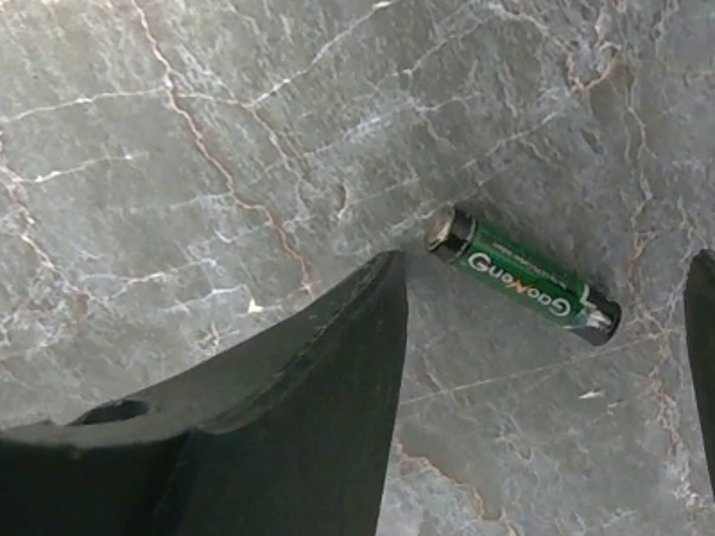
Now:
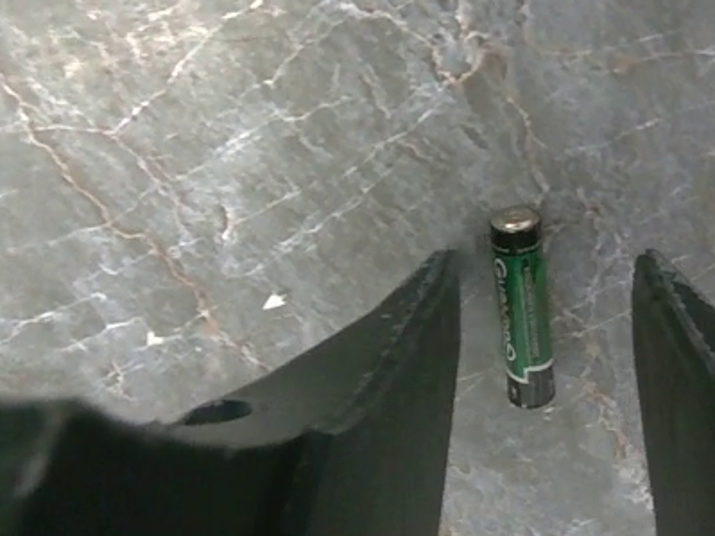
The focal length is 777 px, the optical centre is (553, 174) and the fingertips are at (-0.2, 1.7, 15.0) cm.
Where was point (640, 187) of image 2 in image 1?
out of view
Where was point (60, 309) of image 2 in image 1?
[170, 270]
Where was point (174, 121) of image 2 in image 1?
[311, 100]
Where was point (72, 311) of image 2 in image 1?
[182, 273]
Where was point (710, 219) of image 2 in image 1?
out of view
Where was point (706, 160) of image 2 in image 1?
out of view
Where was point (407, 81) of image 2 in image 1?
[538, 83]
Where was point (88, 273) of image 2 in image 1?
[203, 238]
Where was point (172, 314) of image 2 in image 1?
[277, 285]
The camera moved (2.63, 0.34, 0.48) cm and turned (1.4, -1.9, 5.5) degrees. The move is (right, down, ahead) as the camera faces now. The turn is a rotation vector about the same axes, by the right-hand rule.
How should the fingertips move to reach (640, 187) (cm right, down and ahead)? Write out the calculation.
Same point in image 1: out of view, so can't triangulate
Estimated depth ≈ 15.4 cm
Right of the camera = (x − centre x) × depth / focal length = (640 − 553) × 15.4 / 777 = 1.7 cm
Down from the camera = (y − centre y) × depth / focal length = (187 − 174) × 15.4 / 777 = 0.3 cm
From the fingertips = (right, down, depth) − fingertips = (1.7, 0.3, 15.4) − (-0.2, 1.7, 15.0) = (1.9, -1.4, 0.4) cm
Between the fingers? maybe
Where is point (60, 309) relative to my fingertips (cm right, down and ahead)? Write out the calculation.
Same point in image 1: (170, 270)
Lens distortion: small
Without the rotation = (170, 270) rotated by (-1.4, 1.9, -5.5) degrees = (212, 322)
Disparity in x = 212 − 60 = 152 px
Pixels from centre = 212 − 553 = -341 px
Depth = (focal length × move right − pixels from centre × move ahead) / disparity = (777 × 2.63 − (-341) × 0.48) / 152 = (2043.51 − (-163.68)) / 152 = 2207.19 / 152 = 14.5 cm
Right of the camera = (x − centre x) × depth / focal length = (60 − 553) × 14.5 / 777 = -9.2 cm
Down from the camera = (y − centre y) × depth / focal length = (309 − 174) × 14.5 / 777 = 2.5 cm
From the fingertips = (right, down, depth) − fingertips = (-9.2, 2.5, 14.5) − (-0.2, 1.7, 15.0) = (-9.0, 0.8, -0.5) cm
Between the fingers? no
